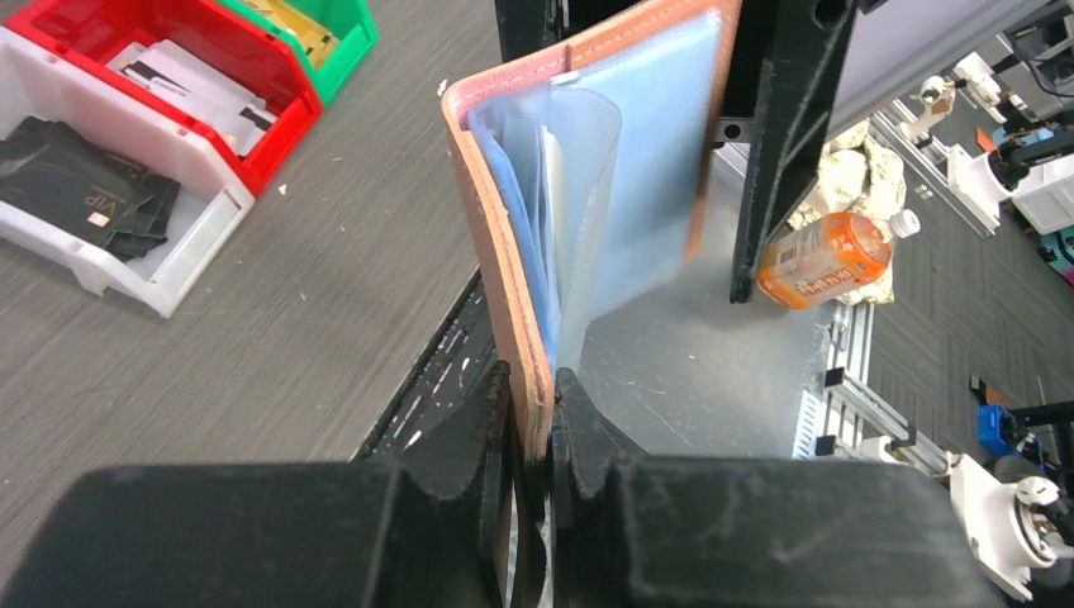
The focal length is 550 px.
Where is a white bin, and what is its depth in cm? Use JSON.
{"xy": [50, 91], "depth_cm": 39.0}
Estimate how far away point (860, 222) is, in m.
0.68
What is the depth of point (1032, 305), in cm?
341.1
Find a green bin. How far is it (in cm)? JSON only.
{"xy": [352, 25], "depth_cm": 55.8}
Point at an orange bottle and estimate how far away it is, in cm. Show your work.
Pixel: (830, 259)
Endpoints: (823, 216), (854, 289)
Span in pixels = √((854 − 823)² + (289 − 216)²) = 79 px
Physical span ≈ 10.1 cm
Depth = focal length × physical span / span in pixels = 550 × 10.1 / 79 = 70.3 cm
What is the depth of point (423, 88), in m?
0.62
